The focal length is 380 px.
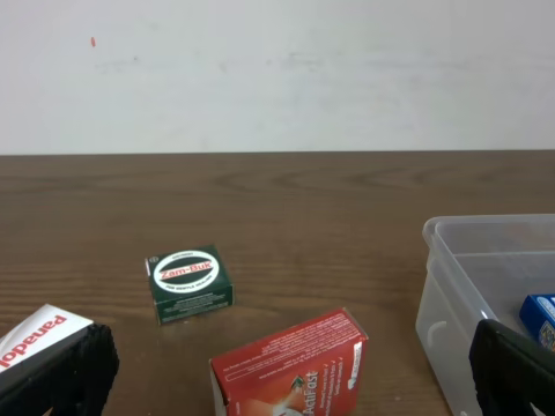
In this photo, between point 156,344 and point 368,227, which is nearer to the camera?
point 156,344

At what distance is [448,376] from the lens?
0.25 meters

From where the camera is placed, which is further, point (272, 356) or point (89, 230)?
point (89, 230)

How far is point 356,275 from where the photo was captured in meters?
0.36

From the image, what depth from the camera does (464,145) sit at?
0.63 metres

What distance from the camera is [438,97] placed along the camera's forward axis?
0.59 metres

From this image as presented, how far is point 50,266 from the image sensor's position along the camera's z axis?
14.53 inches

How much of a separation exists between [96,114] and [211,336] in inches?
16.85

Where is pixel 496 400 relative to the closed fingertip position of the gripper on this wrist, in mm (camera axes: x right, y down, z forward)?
(48, 10, -12)

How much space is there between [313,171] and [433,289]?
1.076ft

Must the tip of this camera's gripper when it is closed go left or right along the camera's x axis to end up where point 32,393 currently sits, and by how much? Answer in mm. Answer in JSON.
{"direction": "left", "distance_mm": 45}

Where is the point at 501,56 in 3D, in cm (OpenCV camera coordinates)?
(34.1, -23.1, 55.9)

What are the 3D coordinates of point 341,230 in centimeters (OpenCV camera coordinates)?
(7.4, 2.6, 43.0)

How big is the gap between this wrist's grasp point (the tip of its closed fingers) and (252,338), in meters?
0.22

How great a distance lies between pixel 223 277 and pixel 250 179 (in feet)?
0.76

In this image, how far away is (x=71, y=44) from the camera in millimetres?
523

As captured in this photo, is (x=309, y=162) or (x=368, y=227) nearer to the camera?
(x=368, y=227)

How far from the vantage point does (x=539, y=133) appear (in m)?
0.63

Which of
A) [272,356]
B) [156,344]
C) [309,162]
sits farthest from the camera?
[309,162]

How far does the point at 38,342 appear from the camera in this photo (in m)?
0.26

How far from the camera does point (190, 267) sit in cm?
33.2

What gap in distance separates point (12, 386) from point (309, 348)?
0.535 ft

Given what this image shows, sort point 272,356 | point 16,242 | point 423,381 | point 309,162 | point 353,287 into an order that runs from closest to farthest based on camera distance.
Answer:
point 272,356 → point 423,381 → point 353,287 → point 16,242 → point 309,162

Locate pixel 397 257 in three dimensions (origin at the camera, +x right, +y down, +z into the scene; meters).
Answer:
(0.125, 0.051, 0.389)

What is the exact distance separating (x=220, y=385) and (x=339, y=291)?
18.0 centimetres

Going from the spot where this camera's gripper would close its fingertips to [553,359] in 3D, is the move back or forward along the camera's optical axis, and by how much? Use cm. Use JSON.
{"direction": "back", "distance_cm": 2.6}

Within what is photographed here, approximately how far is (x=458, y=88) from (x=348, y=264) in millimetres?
382
